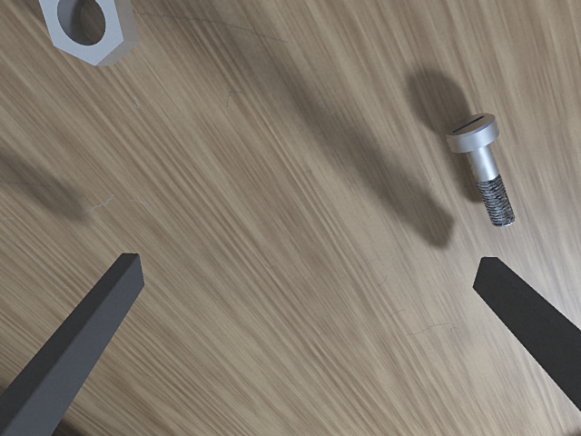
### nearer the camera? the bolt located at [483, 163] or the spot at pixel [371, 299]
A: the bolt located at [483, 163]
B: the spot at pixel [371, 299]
A

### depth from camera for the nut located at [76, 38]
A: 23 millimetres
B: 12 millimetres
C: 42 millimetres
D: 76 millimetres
D

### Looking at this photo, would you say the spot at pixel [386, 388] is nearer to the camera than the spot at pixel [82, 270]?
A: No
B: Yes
A

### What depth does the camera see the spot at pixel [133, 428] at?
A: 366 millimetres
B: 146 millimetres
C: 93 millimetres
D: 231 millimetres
B

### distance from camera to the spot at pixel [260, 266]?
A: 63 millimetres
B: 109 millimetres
B

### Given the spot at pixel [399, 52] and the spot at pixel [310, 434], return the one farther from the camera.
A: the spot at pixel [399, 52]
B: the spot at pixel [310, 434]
B

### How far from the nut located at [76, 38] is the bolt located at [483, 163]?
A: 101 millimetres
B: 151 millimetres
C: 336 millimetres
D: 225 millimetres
A

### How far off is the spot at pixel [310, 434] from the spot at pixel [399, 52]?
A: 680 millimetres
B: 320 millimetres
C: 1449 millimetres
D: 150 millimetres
D

